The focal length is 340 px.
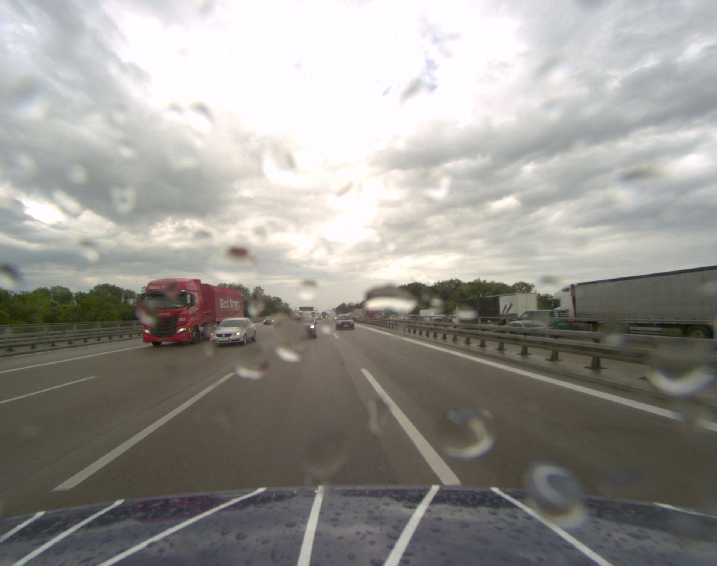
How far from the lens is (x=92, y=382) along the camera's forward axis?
801cm

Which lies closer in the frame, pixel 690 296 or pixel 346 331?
pixel 690 296

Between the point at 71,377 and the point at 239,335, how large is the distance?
28.1 ft

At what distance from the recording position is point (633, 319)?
22797 millimetres

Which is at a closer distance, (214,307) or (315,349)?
(315,349)

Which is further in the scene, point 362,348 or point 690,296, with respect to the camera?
point 690,296

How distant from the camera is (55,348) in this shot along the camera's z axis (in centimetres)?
1670

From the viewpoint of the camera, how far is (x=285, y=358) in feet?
40.7

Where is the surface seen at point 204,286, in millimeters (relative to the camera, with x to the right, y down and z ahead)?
(-10744, 225, 22130)

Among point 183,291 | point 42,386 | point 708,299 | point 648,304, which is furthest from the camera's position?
point 648,304

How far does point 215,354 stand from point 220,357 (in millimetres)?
1432

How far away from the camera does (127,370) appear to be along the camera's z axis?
9.87 meters

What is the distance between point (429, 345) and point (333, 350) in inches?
183

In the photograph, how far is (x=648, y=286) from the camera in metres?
22.0

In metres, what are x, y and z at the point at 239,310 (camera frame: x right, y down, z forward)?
(-10.79, 2.50, 28.81)

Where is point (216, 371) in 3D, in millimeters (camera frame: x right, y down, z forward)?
(-4359, 2667, 9527)

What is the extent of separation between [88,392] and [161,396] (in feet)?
6.96

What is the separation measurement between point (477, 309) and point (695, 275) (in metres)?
17.0

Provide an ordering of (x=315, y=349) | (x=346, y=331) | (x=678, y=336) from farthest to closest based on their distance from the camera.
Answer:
(x=346, y=331) → (x=678, y=336) → (x=315, y=349)

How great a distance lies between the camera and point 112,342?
21.4m

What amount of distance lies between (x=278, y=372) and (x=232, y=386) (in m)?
1.97

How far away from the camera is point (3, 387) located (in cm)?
747

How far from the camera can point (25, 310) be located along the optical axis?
4235 centimetres
